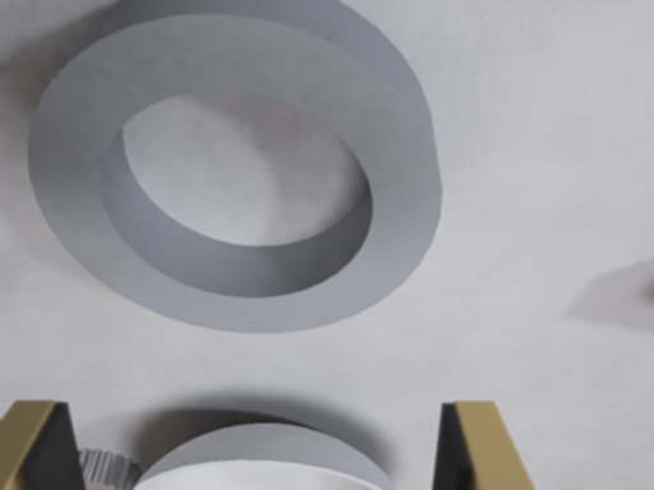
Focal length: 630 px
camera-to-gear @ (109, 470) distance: 12.9 in
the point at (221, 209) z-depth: 8.3 in
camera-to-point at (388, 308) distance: 9.6 in
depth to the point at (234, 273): 8.3 in
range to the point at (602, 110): 7.1 in
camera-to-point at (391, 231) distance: 7.2 in
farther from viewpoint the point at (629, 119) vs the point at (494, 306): the point at (494, 306)
